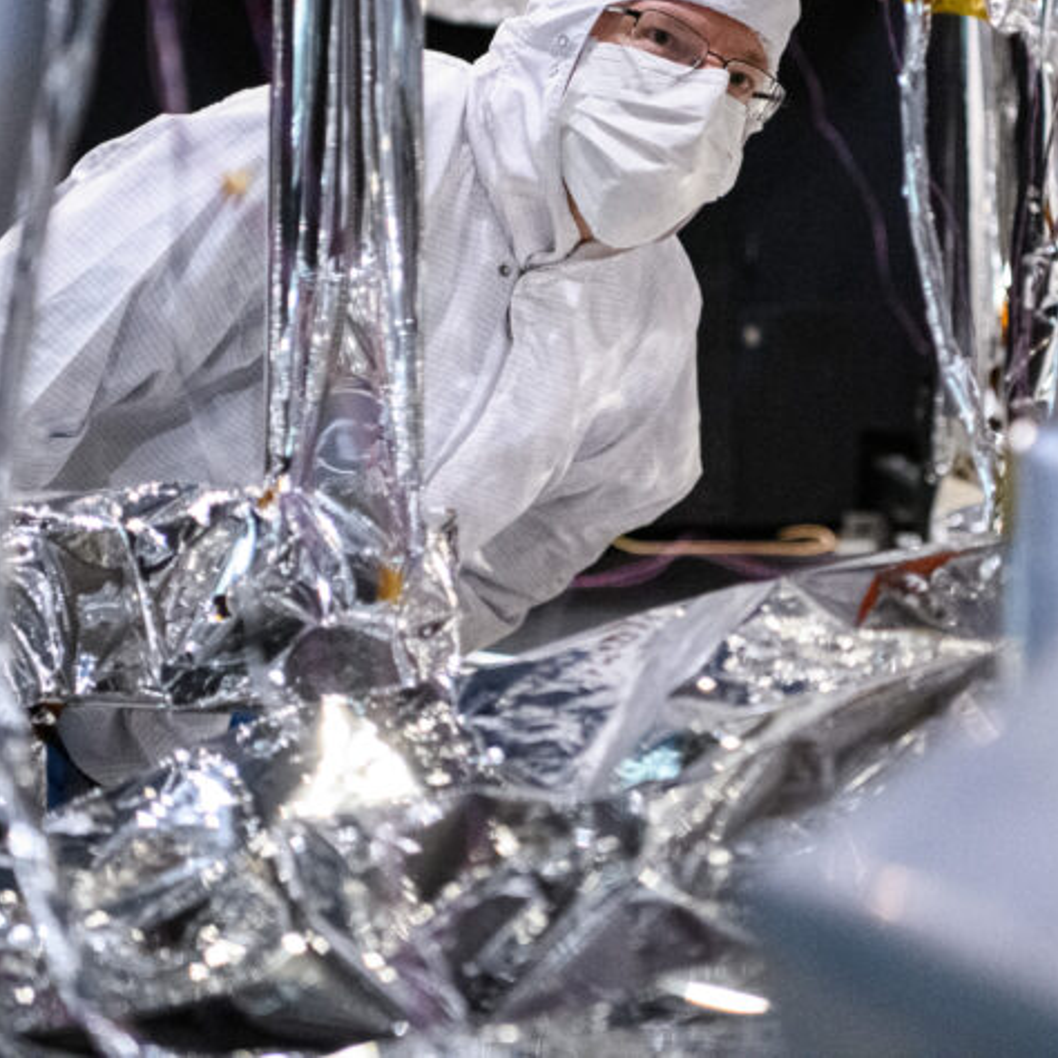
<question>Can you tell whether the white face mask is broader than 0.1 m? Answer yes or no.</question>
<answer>yes</answer>
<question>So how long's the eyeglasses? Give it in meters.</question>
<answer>~0.16 m</answer>
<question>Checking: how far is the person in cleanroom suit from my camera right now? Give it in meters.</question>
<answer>~2.68 m</answer>
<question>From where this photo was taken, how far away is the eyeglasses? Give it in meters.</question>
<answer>~2.63 m</answer>
